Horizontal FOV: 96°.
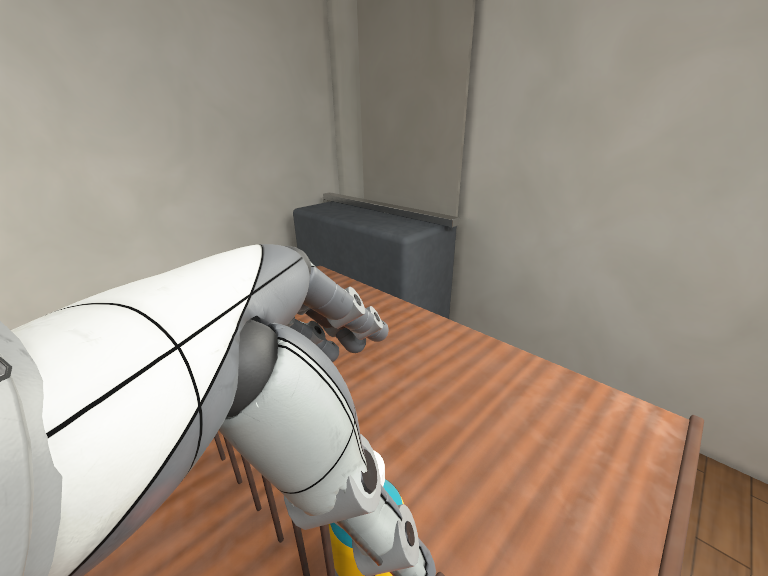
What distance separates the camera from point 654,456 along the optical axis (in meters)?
0.491

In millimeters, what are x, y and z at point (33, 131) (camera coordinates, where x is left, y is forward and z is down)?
(1341, 1313, -599)

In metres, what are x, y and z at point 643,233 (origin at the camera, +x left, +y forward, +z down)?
(-0.982, 1.298, -0.206)

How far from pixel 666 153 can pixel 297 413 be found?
156.0 cm

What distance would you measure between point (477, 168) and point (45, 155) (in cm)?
182.1

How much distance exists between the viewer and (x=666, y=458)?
488 mm

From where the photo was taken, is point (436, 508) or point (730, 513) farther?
point (730, 513)

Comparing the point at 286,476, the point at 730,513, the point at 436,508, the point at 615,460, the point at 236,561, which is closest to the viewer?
the point at 286,476

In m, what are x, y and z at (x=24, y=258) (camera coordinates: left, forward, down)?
(1.463, 1.397, -0.120)

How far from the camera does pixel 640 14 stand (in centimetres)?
111.6

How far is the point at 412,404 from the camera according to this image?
0.587m

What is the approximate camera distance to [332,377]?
9.3cm

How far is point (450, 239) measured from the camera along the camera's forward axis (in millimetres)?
1737

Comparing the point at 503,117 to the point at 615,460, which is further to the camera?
the point at 503,117

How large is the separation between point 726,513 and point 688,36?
5.192 feet

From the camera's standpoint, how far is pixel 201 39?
1608 millimetres

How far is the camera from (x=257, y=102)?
1.871m

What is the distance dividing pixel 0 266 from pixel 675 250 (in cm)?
257.7

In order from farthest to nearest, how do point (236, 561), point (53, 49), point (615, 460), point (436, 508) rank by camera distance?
point (53, 49), point (615, 460), point (436, 508), point (236, 561)

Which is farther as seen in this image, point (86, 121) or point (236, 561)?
point (86, 121)

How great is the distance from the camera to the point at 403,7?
1628 millimetres

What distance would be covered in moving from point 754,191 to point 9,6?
254.3cm

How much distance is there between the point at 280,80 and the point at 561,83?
4.756 feet
